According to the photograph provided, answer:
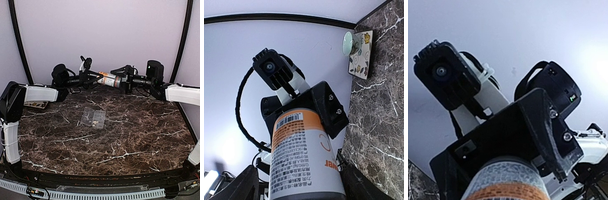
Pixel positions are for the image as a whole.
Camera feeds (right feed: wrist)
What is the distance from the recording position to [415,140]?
2.249ft

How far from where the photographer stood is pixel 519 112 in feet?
0.61

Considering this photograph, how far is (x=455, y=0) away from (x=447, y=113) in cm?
32.4

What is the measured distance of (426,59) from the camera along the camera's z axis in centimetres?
17.4

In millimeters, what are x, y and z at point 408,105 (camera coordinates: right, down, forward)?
(-287, 11, 655)

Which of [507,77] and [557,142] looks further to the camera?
[507,77]

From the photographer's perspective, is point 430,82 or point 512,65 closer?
point 430,82

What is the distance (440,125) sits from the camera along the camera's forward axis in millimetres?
693

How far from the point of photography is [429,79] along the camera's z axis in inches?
7.13

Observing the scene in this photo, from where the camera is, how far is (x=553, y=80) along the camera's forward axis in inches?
10.64

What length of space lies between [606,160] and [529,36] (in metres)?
0.39

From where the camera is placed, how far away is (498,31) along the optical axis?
652mm

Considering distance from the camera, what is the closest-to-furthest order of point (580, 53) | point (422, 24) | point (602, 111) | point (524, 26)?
point (422, 24) → point (524, 26) → point (580, 53) → point (602, 111)

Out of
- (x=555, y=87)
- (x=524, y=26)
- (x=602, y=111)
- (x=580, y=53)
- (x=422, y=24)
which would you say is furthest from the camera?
(x=602, y=111)

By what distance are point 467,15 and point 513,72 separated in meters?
0.21

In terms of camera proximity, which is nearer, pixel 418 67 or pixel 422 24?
pixel 418 67

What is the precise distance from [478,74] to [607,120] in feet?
2.34

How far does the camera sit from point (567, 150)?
175 mm

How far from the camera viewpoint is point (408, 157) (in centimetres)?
69.1

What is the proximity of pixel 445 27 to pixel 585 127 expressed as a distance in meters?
0.55

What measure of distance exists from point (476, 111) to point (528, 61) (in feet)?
1.66

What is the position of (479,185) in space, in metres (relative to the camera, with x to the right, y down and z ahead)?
(-0.012, 0.036, 0.097)

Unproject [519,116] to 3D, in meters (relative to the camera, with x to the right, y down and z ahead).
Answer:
(0.009, 0.012, 0.187)
